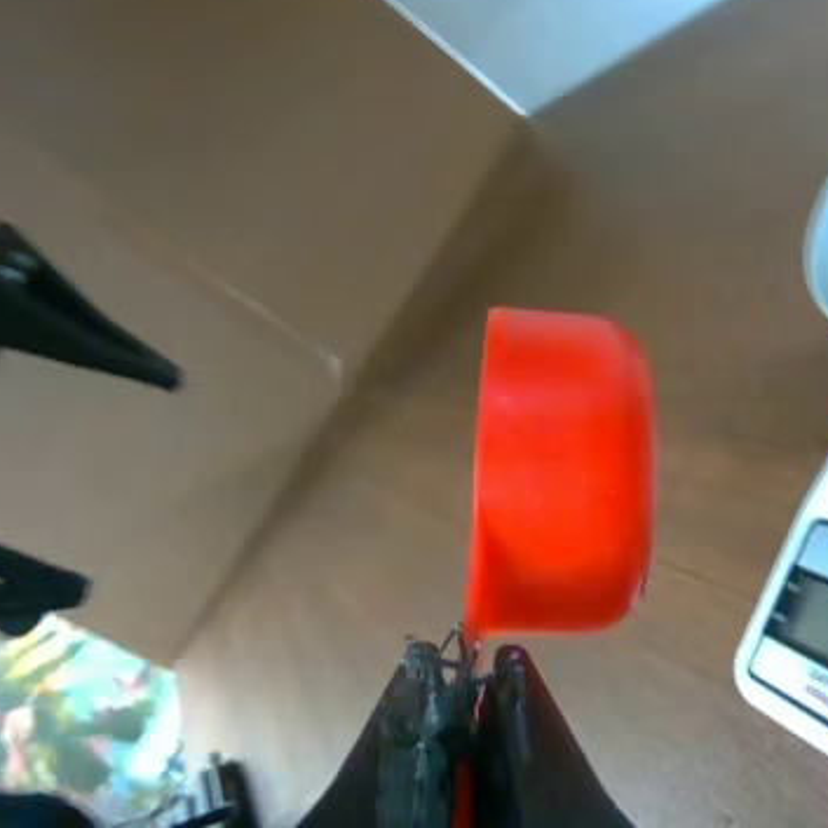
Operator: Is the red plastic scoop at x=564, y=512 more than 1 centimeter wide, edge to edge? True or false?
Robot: True
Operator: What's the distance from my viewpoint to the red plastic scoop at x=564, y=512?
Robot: ~9.1 centimeters
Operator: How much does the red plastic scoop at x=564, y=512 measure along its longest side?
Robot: ~4.1 centimeters
